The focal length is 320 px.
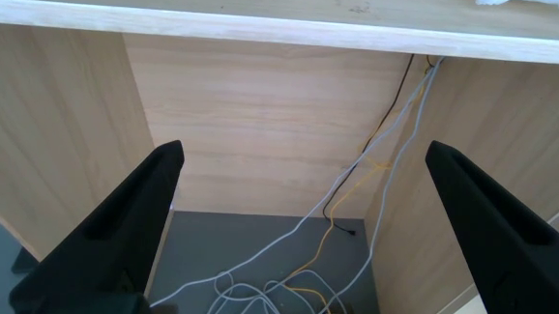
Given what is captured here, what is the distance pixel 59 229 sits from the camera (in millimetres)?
564

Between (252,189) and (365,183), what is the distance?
1.281 feet

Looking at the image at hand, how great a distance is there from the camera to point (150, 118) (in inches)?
35.73

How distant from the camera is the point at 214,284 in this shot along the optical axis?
1.050 metres

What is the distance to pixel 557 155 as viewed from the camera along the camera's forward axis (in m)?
0.433

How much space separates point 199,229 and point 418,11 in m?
1.065

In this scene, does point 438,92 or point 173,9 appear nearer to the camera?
point 173,9

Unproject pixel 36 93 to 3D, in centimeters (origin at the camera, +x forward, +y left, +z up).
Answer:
(48.9, 37.3, 9.8)

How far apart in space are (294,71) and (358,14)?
538 mm

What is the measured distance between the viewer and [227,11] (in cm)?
24.8

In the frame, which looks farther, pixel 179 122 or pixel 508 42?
pixel 179 122

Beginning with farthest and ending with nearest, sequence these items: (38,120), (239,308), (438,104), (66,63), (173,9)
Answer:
(239,308) > (438,104) > (66,63) > (38,120) > (173,9)

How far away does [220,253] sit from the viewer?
1.114 m

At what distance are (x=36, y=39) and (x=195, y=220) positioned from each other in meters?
0.823

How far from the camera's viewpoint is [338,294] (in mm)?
1046

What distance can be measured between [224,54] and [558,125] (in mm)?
648

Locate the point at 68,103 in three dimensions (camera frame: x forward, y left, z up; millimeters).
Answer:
(563, 374, 94)

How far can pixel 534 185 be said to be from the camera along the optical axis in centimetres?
46.6

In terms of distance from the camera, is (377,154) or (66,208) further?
(377,154)

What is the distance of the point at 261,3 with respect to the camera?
26.3 centimetres

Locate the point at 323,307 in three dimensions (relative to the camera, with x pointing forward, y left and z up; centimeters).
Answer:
(101.9, -14.4, -49.5)

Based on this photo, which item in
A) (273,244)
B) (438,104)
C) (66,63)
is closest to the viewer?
(66,63)

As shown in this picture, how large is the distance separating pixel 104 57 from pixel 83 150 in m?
0.206
